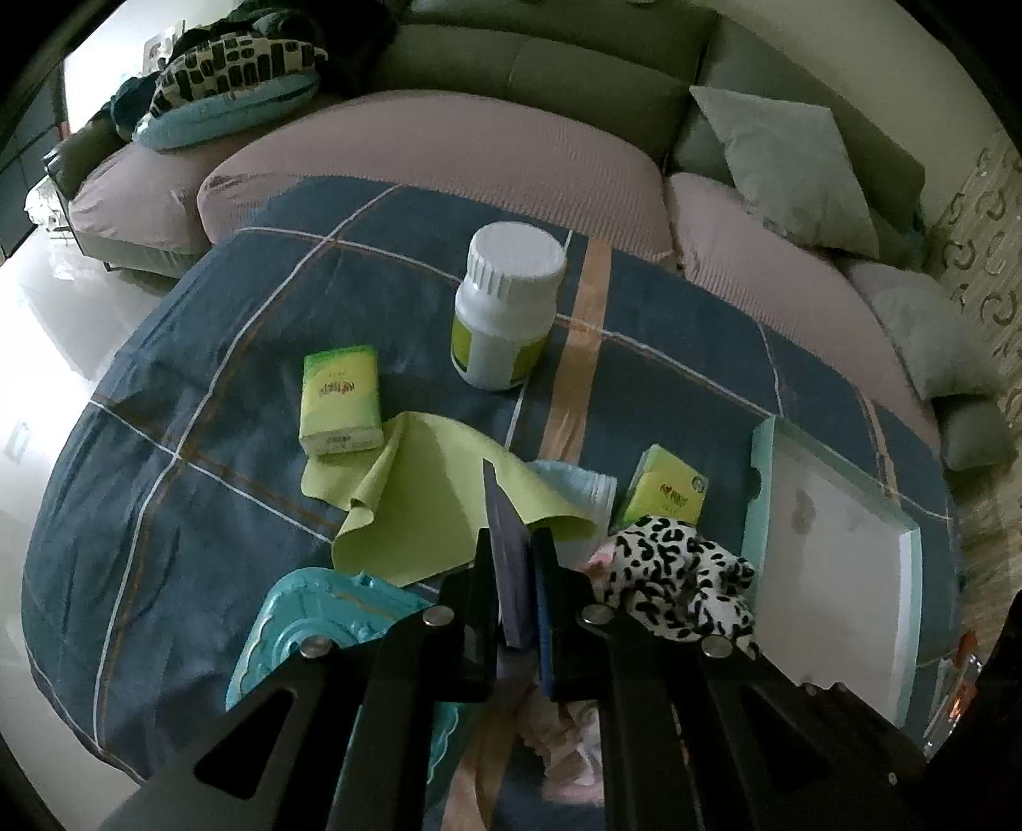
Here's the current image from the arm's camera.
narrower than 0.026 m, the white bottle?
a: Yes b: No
b
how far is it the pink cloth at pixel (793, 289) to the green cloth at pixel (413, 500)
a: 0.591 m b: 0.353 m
a
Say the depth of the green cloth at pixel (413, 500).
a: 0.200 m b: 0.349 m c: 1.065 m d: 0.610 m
a
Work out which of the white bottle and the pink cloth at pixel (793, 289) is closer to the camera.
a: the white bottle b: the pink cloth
a
